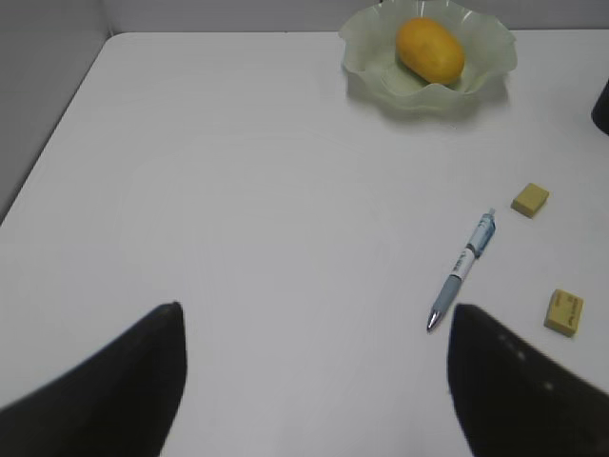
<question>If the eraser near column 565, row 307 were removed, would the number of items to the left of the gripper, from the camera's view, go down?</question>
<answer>no</answer>
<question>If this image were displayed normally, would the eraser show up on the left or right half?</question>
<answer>right</answer>
